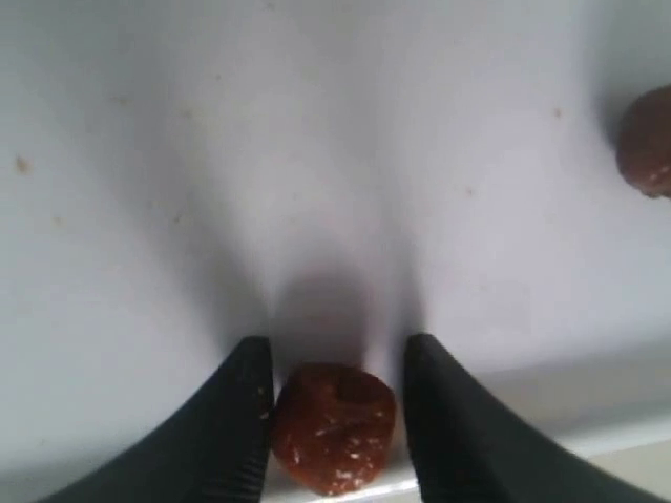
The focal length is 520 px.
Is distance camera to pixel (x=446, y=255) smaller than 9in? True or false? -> true
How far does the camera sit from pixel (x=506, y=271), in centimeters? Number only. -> 11.9
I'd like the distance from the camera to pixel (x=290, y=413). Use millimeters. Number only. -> 114
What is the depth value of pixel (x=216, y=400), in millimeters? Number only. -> 88
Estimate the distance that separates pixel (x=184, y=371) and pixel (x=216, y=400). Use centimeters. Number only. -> 3.7
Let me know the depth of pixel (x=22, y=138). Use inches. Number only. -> 4.3
